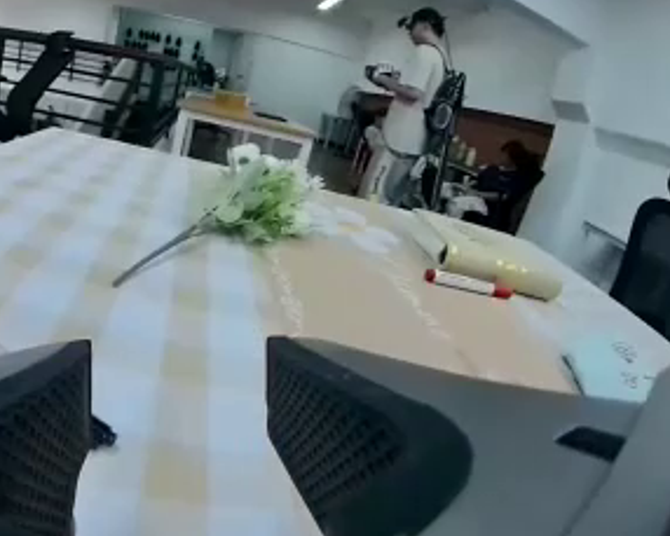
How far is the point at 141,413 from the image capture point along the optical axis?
18.0cm

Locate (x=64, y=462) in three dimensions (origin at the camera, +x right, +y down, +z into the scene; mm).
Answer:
(-62, 56, 73)

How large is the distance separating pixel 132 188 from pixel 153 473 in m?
0.395

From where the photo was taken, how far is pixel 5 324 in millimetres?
167

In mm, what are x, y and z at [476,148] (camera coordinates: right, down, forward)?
(1724, -1295, 4260)

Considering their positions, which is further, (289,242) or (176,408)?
(289,242)

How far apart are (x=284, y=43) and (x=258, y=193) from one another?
4.779 metres

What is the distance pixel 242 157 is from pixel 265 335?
0.289 metres

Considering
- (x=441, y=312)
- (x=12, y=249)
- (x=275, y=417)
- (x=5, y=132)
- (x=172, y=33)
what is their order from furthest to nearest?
(x=172, y=33)
(x=5, y=132)
(x=441, y=312)
(x=12, y=249)
(x=275, y=417)

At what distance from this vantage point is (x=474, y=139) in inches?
168.59

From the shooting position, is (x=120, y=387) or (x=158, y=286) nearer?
(x=120, y=387)

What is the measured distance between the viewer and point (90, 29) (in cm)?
297.3

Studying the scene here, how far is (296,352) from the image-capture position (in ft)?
0.318

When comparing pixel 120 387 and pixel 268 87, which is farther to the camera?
pixel 268 87

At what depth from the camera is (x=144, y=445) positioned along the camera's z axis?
6.51 inches

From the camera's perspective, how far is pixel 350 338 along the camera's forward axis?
1.099 feet

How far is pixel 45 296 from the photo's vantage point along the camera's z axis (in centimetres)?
20.4

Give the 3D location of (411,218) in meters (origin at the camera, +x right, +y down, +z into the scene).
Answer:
(0.164, -0.100, 0.805)

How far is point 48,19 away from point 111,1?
0.886 metres

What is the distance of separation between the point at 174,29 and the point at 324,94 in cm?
228.9

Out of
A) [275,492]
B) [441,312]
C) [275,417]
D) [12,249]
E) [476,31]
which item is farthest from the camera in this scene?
[476,31]

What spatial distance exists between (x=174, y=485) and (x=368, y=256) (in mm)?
406

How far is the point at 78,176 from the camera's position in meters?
0.391
